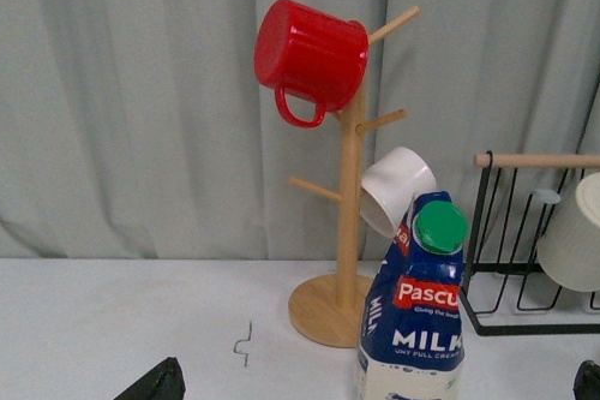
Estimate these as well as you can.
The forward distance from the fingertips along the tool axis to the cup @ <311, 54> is 0.31 m.
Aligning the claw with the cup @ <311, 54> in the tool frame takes 0.02 m to the left and 0.03 m up.
